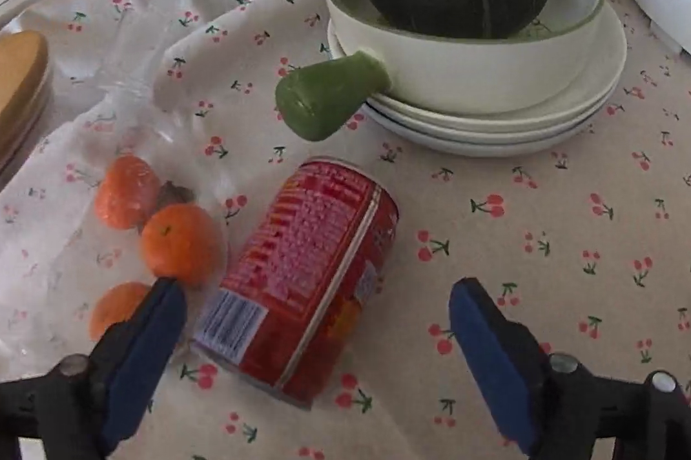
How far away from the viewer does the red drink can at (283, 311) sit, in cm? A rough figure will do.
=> ~12 cm
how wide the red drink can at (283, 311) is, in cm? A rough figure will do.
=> ~5 cm
